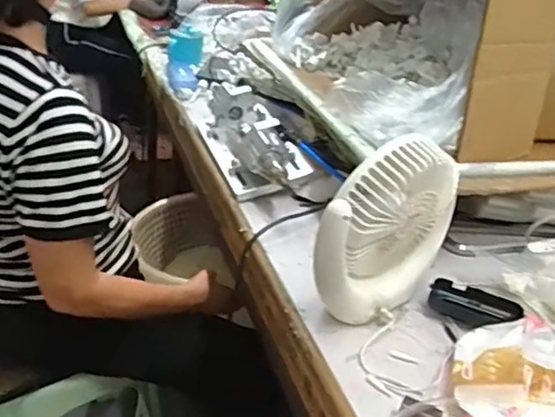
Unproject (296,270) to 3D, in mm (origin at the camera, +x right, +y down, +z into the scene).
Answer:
(25, 80, 768)

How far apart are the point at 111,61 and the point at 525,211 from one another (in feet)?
5.966

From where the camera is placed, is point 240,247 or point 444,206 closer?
point 444,206

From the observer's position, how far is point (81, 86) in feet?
7.196

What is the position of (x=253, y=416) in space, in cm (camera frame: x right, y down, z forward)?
(-4.3, 37.6, 106.4)

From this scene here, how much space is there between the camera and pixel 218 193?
0.929 metres

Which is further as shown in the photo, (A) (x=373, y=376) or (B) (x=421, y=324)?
(B) (x=421, y=324)

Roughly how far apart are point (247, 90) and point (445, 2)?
1.187 ft

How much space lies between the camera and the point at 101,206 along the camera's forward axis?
2.345 feet

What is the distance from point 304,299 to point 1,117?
1.332ft

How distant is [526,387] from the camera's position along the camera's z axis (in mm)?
597

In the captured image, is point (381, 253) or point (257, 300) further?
point (257, 300)

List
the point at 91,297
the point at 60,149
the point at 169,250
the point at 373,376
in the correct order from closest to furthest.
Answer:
1. the point at 373,376
2. the point at 60,149
3. the point at 91,297
4. the point at 169,250

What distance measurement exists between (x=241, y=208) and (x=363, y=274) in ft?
0.886

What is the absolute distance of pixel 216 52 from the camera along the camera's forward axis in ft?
5.161

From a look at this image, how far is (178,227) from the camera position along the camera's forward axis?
3.951ft

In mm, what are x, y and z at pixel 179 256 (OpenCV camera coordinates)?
(-205, 101, 1232)

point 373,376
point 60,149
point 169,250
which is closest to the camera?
point 373,376

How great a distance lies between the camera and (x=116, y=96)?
7.882ft

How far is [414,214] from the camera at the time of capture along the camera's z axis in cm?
64.5

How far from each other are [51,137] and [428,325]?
0.488m

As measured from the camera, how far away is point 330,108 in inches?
34.20

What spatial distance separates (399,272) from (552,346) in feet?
0.605
